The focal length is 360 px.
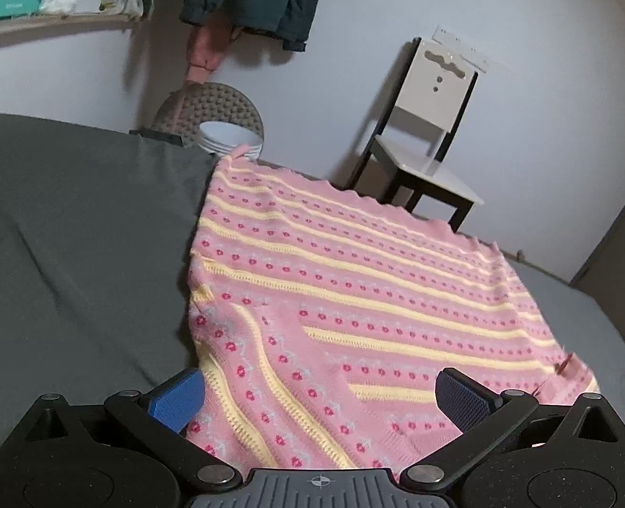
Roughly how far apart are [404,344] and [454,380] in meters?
0.21

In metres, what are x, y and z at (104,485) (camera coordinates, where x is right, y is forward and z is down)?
(-0.040, 0.049, 0.042)

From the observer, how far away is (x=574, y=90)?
1.50m

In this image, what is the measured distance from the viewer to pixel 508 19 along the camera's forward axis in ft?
4.27

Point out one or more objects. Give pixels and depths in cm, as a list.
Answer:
- pink knit sweater (369,279): 38.4 cm

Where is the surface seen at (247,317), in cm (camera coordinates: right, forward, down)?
(-5.0, 26.8, 4.8)

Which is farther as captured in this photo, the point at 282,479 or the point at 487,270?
the point at 487,270

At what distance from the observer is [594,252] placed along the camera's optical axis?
2198 mm

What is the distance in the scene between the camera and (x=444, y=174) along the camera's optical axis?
1449 mm

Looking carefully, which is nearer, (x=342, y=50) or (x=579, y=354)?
(x=579, y=354)

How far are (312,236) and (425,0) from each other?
4.905 feet

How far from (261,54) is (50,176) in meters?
1.28

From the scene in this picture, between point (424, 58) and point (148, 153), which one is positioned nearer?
point (148, 153)

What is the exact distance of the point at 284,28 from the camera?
112.0 centimetres

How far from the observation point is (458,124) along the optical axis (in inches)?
60.12

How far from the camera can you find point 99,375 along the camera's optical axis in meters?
0.19

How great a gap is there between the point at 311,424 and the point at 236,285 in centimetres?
13.6

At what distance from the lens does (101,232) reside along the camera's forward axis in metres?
0.29
